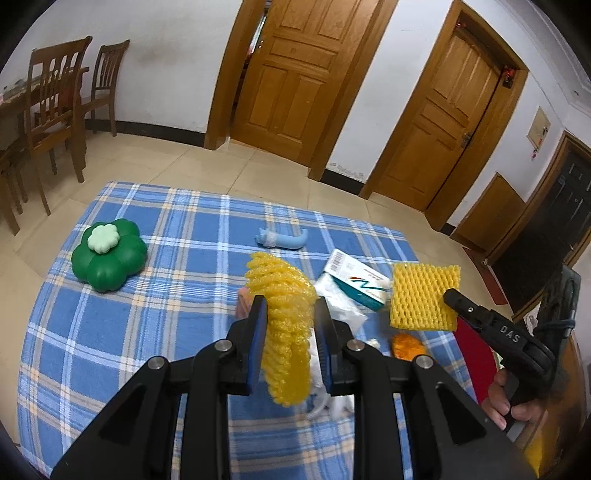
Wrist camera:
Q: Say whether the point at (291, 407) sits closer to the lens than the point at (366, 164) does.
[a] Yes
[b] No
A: a
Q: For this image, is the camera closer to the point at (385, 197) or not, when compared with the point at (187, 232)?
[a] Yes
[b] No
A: b
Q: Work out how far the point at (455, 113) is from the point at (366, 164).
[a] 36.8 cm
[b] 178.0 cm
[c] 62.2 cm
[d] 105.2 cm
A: d
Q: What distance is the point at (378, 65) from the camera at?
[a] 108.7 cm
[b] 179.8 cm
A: a
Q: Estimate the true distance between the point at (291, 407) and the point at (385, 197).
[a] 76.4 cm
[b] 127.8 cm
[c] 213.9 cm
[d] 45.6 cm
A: c
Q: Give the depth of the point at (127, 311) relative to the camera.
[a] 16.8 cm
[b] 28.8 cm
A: a
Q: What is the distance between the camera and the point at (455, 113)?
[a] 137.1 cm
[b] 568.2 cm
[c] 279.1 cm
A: a
